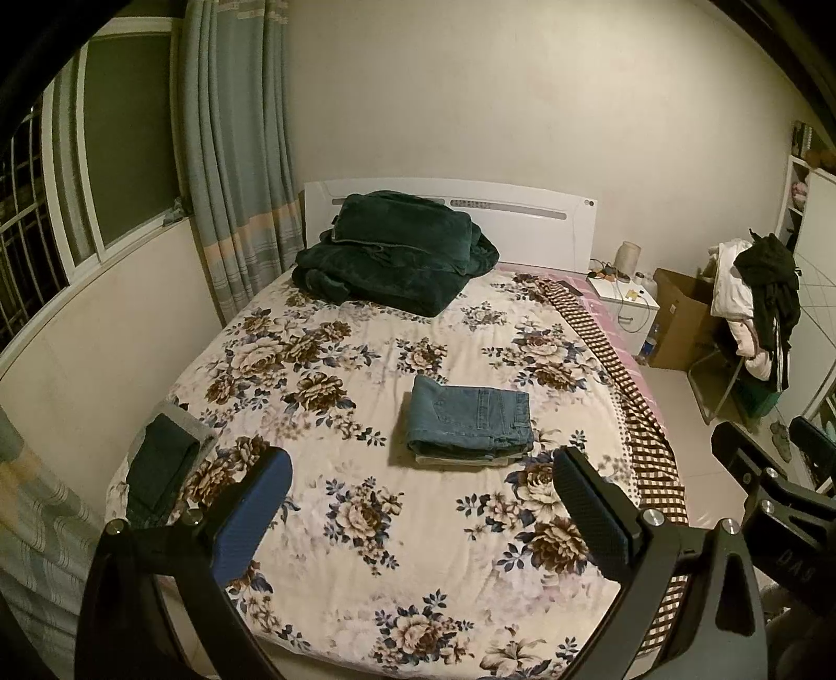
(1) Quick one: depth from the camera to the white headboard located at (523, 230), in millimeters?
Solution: 1738 millimeters.
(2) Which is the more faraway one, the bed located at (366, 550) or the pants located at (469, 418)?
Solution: The pants.
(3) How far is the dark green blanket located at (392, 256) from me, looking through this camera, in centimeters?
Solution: 136.5 centimeters.
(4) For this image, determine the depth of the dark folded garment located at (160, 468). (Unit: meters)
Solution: 0.616 meters.
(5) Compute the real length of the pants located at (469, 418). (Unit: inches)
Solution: 12.5 inches.
